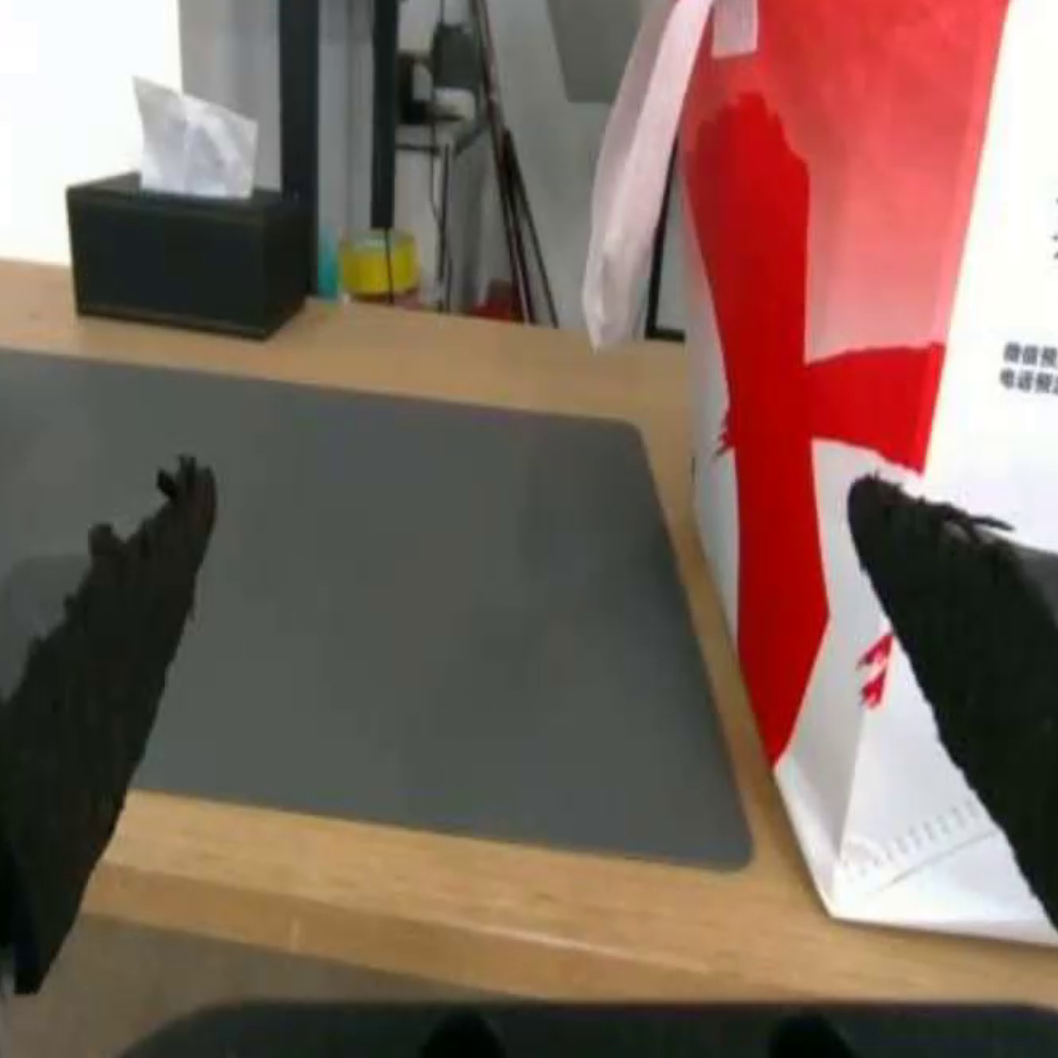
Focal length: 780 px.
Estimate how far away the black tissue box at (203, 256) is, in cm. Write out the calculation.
True size ~ 23.2 cm
Endpoints: (71, 239), (310, 270)
Size in pixels = sqrt((310 - 71)**2 + (270 - 239)**2) = 241 px
Depth = focal length * true size / size in pixels = 780 * 23.2 / 241 = 75.1 cm
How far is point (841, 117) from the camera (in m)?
0.257
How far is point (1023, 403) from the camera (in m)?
0.237
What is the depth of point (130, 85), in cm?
86.4
